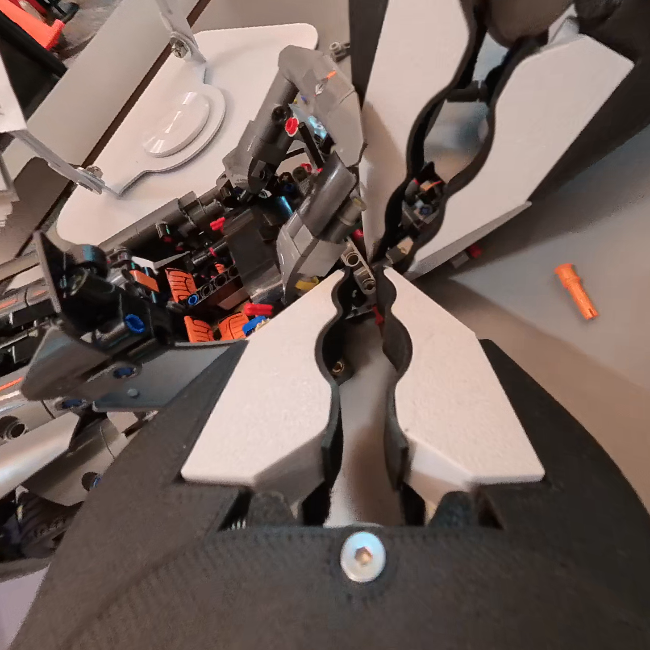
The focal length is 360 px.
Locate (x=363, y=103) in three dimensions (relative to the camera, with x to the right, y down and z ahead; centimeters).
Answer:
(1.3, -7.1, 11.1)

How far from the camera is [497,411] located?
72 millimetres

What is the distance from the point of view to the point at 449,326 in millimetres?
96

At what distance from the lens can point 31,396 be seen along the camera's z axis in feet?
0.333

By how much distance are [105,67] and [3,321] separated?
386 millimetres

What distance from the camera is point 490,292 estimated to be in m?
0.153

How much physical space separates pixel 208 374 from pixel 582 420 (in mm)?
129

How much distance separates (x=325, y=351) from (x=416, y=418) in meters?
0.033

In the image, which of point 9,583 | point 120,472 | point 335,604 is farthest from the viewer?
point 9,583

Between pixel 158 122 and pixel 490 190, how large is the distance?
0.288 m

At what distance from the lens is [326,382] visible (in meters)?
0.083

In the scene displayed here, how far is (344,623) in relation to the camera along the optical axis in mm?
45

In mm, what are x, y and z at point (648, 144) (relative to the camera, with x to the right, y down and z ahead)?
(146, -81, 142)

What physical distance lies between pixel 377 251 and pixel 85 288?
97mm

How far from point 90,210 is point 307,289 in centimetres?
25.2

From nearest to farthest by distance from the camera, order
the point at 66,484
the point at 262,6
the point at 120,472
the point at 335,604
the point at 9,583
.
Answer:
the point at 335,604 < the point at 120,472 < the point at 66,484 < the point at 9,583 < the point at 262,6

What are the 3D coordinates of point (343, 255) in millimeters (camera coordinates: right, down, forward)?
(8, -28, 142)

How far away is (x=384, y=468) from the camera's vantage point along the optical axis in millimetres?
149

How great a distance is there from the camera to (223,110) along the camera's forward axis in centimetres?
27.1

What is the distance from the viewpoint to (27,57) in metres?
0.982

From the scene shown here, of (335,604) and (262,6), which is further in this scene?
(262,6)

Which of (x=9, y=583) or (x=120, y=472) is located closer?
(x=120, y=472)
